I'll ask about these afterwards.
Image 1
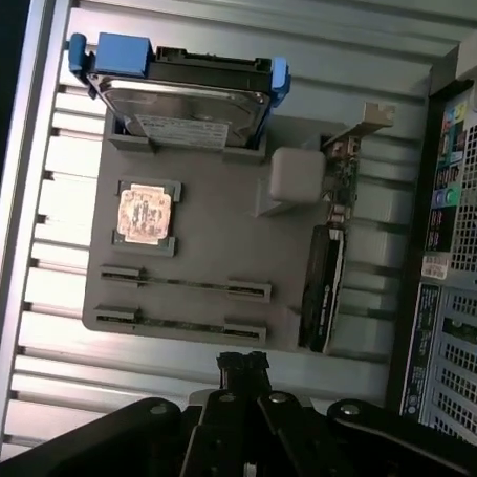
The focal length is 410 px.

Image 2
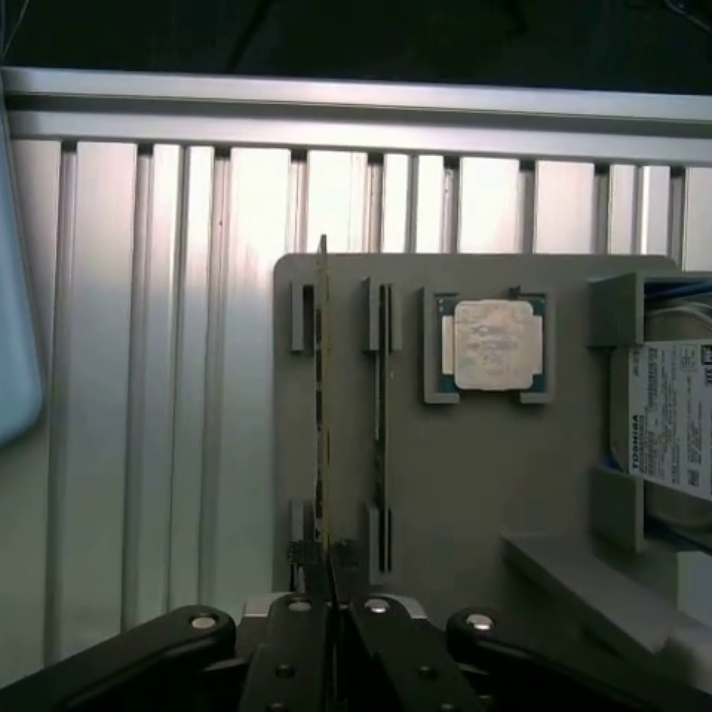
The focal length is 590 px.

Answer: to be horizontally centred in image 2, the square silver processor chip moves left.
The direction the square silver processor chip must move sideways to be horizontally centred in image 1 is right.
